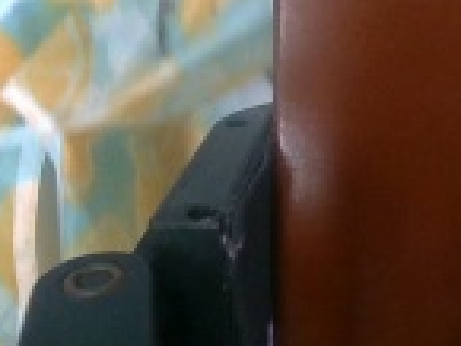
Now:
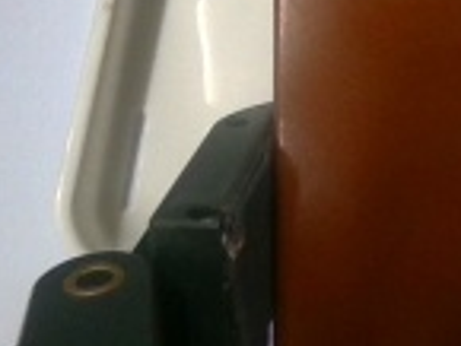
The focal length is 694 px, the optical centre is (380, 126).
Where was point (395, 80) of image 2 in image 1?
moved
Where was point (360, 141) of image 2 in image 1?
moved
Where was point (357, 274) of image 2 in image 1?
moved
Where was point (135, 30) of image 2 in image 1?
out of view
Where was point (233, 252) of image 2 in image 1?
on the gripper
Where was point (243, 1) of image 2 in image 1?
out of view
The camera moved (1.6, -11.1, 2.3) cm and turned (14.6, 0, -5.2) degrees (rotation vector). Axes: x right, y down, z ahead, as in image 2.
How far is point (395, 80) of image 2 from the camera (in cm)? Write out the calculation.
Match in image 1: it moved, so can't triangulate
Depth by eye ≈ 7.9 cm
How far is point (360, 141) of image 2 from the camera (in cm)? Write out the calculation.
Match in image 1: it moved, so can't triangulate
Depth by eye ≈ 7.9 cm
